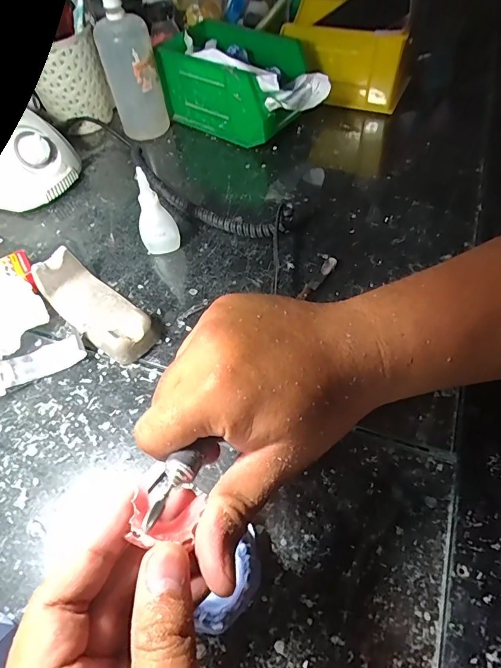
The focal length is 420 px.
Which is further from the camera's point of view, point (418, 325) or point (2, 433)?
point (2, 433)

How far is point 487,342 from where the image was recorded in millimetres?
243

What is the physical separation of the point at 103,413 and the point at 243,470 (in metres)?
0.159

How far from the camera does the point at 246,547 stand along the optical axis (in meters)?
0.235

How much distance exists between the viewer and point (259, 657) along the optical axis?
8.97 inches

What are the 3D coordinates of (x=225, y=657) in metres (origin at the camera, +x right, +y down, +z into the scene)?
(-0.014, 0.176, 0.229)

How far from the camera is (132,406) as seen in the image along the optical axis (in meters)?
0.323

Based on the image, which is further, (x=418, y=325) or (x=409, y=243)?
(x=409, y=243)

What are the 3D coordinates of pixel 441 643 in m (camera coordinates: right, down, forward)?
(0.103, 0.167, 0.227)

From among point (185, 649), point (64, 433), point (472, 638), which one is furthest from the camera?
point (64, 433)

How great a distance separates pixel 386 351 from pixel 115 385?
0.213 metres

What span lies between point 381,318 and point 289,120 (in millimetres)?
336

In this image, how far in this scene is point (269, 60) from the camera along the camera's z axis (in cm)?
50.4

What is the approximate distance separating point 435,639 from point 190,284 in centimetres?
31.1

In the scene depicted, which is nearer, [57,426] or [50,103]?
[57,426]

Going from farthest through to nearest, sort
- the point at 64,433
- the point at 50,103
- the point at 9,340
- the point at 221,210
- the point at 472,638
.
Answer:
the point at 50,103 → the point at 221,210 → the point at 9,340 → the point at 64,433 → the point at 472,638

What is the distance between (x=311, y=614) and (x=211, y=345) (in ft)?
0.541

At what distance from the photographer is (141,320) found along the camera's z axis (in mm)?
340

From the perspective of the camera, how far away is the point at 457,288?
25.1 centimetres

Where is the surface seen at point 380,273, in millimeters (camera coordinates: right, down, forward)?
(117, -55, 379)

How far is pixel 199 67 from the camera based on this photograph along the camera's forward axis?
1.577 feet

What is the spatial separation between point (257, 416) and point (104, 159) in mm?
460

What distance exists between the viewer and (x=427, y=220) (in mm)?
413
